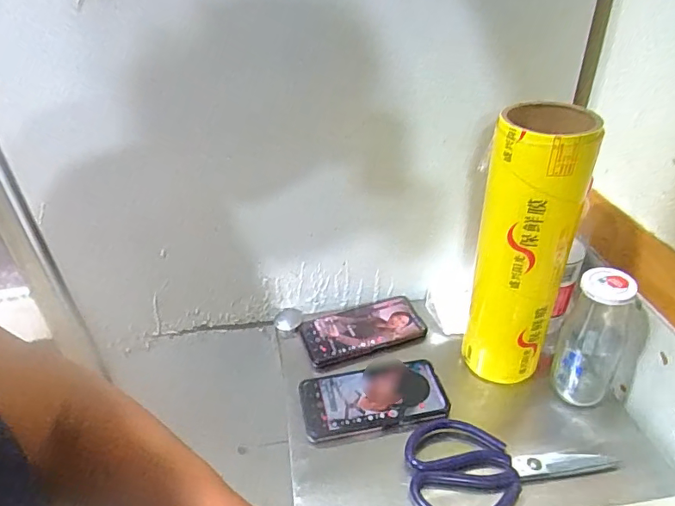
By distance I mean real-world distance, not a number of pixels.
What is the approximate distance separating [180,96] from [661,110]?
0.49 metres

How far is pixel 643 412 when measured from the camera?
0.53 meters

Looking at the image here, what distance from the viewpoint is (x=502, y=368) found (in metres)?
0.57

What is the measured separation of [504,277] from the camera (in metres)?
0.50

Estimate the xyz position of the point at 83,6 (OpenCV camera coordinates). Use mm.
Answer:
(-231, -225, 444)

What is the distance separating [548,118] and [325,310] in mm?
391

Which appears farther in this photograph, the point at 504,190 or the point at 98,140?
the point at 98,140

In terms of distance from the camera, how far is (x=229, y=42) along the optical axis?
48.3cm

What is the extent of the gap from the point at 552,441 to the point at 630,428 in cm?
8.3

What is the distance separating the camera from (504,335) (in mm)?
546

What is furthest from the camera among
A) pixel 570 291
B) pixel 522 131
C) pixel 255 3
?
pixel 570 291

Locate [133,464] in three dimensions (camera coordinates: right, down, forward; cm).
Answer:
(-12.6, 13.1, 30.2)

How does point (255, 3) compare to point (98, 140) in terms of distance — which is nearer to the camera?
point (255, 3)

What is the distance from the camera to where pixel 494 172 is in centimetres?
45.4

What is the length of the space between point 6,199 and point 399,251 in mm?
475

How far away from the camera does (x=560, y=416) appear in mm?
577

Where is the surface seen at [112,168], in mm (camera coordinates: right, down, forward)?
(-249, -94, 540)

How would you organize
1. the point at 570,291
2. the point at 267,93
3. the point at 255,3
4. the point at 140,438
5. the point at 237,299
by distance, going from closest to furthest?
the point at 140,438 < the point at 255,3 < the point at 267,93 < the point at 570,291 < the point at 237,299

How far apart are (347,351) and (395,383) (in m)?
0.08

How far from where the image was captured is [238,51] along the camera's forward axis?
488 millimetres

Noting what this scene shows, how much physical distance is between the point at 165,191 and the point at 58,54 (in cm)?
16.8

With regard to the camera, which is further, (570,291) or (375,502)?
(570,291)

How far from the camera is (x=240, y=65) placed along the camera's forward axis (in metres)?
0.49
